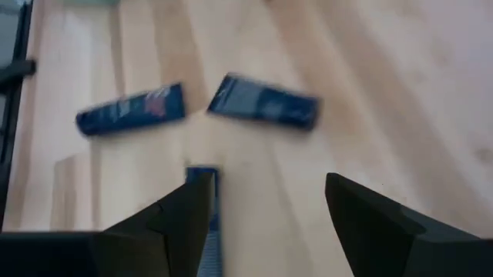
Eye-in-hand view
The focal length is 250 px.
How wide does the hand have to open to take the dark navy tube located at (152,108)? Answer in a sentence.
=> It measures about 0.031 m.
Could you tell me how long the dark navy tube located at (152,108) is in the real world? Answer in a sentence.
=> I make the dark navy tube located at (152,108) about 0.103 m.
